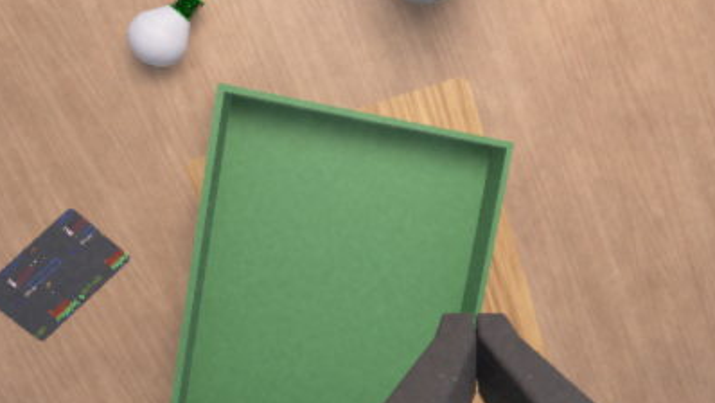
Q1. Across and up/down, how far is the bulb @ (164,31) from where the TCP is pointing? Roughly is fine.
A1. Left by 19 cm and up by 13 cm.

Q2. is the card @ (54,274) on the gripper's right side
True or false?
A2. False.

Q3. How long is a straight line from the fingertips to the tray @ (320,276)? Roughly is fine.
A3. 27 cm.

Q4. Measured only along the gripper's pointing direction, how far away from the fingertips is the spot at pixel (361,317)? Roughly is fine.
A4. 25 cm.

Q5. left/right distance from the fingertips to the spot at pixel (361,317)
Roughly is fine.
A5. Left by 7 cm.

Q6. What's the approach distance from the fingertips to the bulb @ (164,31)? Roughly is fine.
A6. 20 cm.

